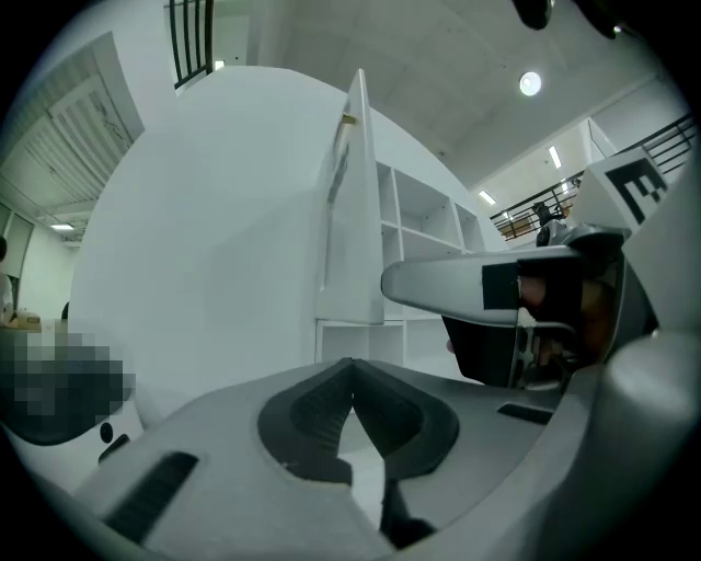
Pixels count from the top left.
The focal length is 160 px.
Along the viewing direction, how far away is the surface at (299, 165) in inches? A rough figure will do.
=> 29
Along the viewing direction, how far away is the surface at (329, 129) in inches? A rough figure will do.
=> 35
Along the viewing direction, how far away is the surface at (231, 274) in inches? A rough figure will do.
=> 21
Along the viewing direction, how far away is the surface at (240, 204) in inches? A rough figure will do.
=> 23
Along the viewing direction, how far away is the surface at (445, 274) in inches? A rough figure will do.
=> 3
